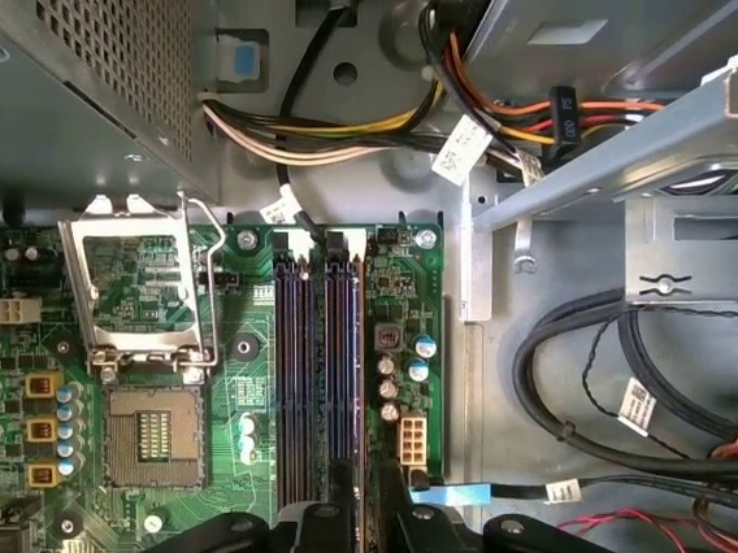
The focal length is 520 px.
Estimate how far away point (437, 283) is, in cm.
20.8
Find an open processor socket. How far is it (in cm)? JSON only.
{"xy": [151, 435], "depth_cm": 21.0}
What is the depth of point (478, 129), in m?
0.175
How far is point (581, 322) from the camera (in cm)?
20.9
